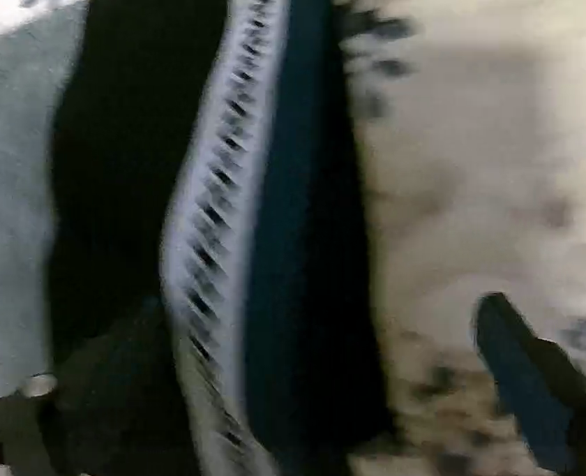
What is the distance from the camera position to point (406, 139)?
0.445 ft

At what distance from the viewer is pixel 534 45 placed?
0.122 meters

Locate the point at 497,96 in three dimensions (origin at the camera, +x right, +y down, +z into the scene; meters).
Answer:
(0.069, -0.046, 0.127)

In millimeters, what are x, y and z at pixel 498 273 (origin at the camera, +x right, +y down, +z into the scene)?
(65, 13, 125)

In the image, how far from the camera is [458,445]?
124mm

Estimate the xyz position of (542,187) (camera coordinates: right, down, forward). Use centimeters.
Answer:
(8.1, -1.4, 12.2)

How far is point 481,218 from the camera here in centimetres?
12.8

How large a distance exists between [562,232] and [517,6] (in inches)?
3.28

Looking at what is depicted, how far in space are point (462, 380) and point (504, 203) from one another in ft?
0.194

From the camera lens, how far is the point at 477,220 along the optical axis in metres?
0.129

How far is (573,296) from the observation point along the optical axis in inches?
4.60

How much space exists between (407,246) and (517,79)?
0.229 feet

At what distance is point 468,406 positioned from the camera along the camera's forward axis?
4.90 inches

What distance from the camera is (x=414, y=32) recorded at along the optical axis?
0.136 m

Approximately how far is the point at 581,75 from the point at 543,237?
60 millimetres

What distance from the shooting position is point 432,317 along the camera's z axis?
0.130 metres
